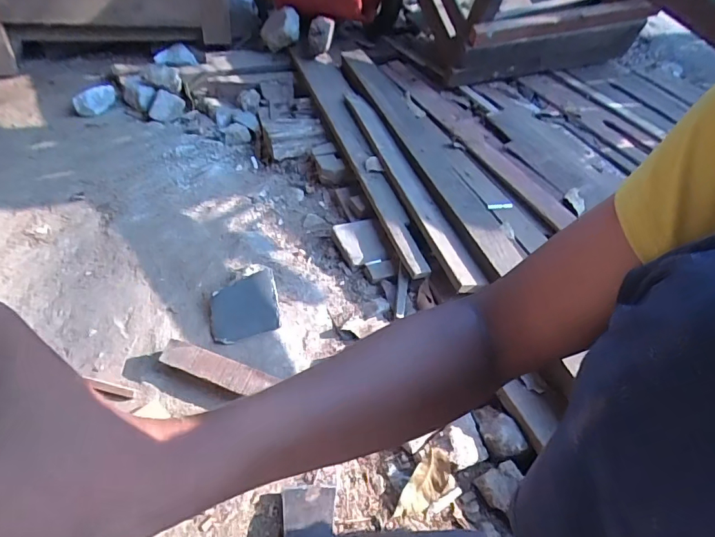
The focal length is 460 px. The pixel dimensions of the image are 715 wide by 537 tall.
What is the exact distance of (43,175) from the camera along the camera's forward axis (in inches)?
43.77

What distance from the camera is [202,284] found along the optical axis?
852 mm

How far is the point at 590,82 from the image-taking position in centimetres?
128.3

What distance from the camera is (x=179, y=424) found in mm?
171

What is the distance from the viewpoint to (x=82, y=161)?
3.743ft

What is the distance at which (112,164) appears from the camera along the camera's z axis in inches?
44.69

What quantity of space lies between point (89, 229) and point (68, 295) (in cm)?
19.7

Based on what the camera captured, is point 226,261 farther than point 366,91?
No

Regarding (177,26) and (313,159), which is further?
(177,26)

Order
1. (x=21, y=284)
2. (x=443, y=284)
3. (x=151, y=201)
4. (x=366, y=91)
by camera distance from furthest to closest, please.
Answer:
(x=366, y=91)
(x=151, y=201)
(x=21, y=284)
(x=443, y=284)

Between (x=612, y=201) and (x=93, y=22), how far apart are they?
1.66 metres

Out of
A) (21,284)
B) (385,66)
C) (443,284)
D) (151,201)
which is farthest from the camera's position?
(385,66)

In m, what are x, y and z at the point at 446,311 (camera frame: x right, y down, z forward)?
(0.059, 0.028, 0.308)

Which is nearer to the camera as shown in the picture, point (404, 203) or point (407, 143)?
point (404, 203)

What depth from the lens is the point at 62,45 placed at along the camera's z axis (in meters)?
1.49

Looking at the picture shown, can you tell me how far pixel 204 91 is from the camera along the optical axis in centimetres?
137.5

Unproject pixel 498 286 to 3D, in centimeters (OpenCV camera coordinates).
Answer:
(9.3, 1.2, 30.8)

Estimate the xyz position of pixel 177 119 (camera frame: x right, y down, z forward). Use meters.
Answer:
(-0.516, -0.429, 1.332)

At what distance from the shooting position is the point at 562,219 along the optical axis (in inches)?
35.24

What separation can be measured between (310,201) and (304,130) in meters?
0.24

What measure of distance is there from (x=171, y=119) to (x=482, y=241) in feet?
3.26

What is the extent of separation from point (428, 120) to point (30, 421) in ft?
3.72

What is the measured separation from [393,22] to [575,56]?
0.63m
